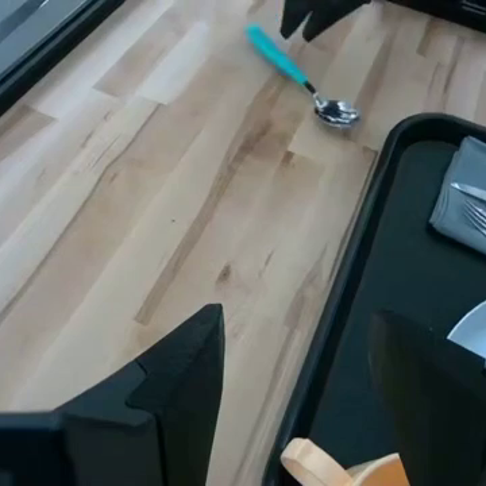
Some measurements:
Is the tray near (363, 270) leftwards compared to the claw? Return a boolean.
False
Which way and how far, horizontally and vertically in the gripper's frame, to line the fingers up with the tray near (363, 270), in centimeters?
8.3 centimetres right, then 9.5 centimetres down.
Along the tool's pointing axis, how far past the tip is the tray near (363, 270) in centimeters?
~26.1 centimetres.
